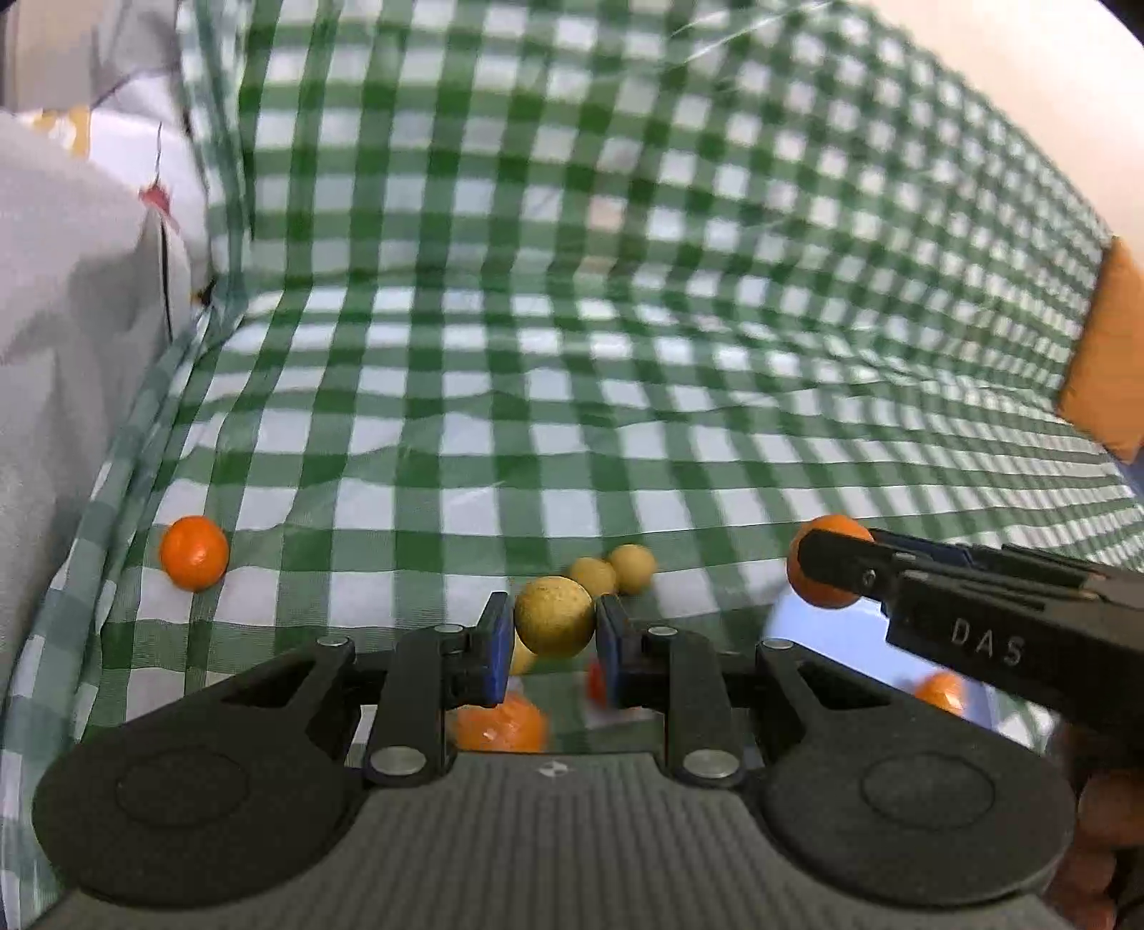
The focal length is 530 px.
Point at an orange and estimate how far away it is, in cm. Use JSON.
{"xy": [192, 550], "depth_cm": 21.6}
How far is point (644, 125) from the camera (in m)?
0.397
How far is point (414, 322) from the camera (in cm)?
41.8
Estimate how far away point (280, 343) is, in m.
0.370
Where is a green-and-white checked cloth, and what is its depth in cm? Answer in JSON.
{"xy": [565, 282], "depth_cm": 48.0}
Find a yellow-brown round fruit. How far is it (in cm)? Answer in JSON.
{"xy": [554, 614], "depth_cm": 13.3}
